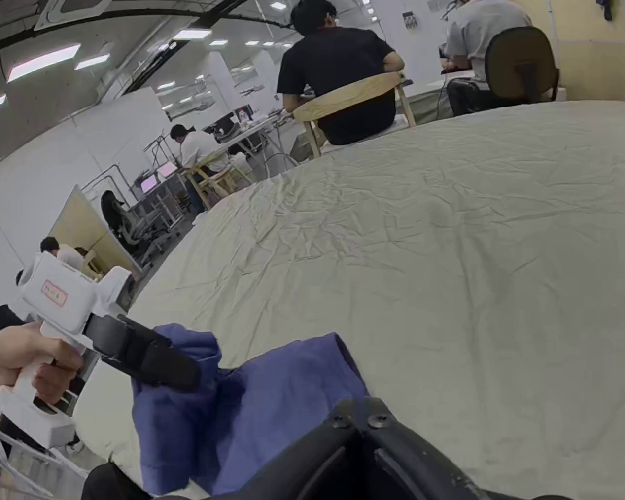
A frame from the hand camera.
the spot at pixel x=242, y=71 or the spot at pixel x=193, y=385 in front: the spot at pixel x=193, y=385
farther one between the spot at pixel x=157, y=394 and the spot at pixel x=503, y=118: the spot at pixel x=503, y=118
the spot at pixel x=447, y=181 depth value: 50.7 cm
